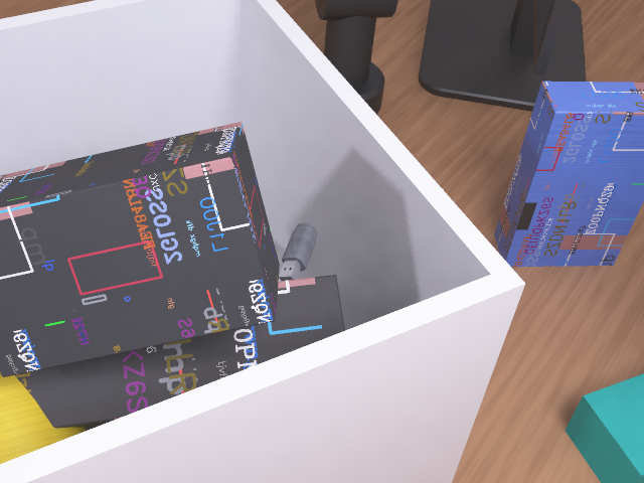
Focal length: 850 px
Q1. depth of the box seen at (576, 176)
Roughly is fine.
A1. That's 63 cm.

Q2. Is it the spot at pixel (184, 376) or the spot at pixel (142, 252) that's closer to the camera?
A2. The spot at pixel (142, 252) is closest.

Q3. Which one is more distant from the lens: the spot at pixel (234, 466) or the plug seen at (298, 251)?
A3. It's the plug seen at (298, 251).

Q4. Quick one: depth of the spot at pixel (630, 341)? Roughly is fine.
A4. Its depth is about 65 cm.

Q5. I want to know how far the spot at pixel (25, 176) is from the camera. Roughly is fine.
A5. Its depth is about 41 cm.

Q6. distance from camera to the spot at pixel (514, 328)? Roughly is fine.
A6. 65 cm, roughly.

Q7. Is the spot at pixel (70, 368) less than 20 cm from the camera?
A7. nope

